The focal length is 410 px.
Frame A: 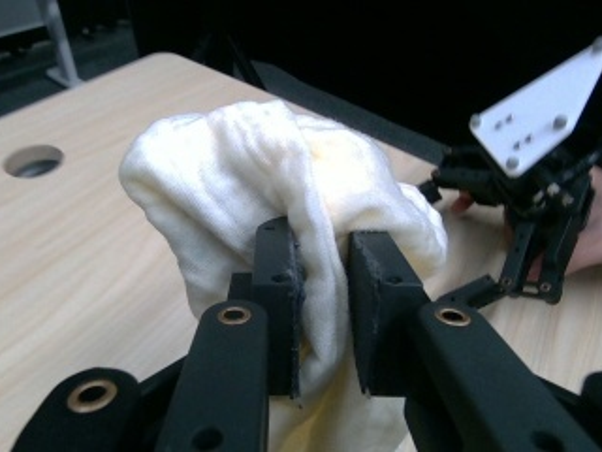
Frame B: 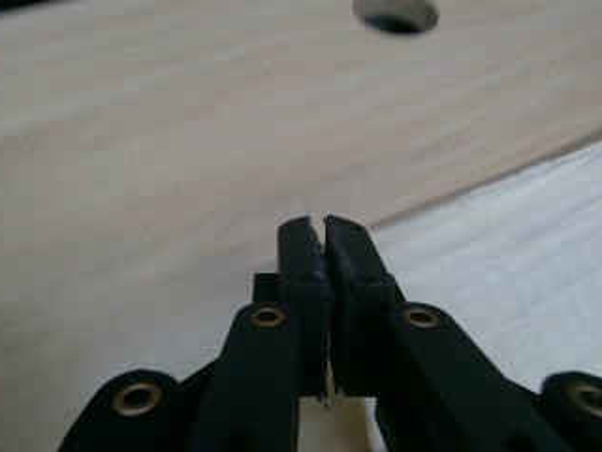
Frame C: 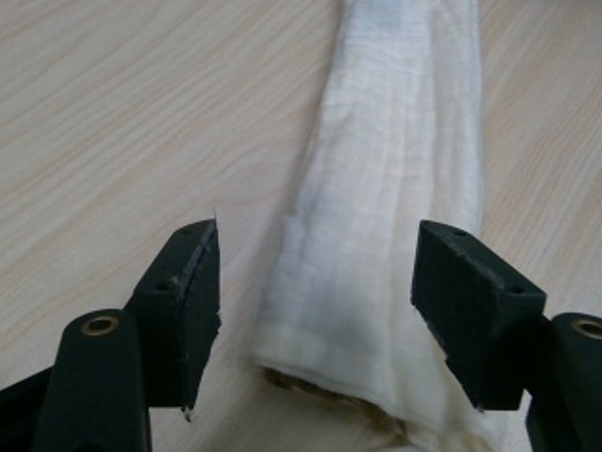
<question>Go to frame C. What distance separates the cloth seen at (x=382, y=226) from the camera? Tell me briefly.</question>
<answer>Roughly 0.163m from the viewpoint.</answer>
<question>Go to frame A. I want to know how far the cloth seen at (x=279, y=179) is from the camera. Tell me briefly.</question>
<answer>Looks like 0.099m.</answer>
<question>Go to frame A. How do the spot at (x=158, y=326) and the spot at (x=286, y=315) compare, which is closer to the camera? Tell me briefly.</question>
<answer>The spot at (x=286, y=315) is closer.</answer>
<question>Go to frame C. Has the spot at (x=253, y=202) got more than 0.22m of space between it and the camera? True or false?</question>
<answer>false</answer>
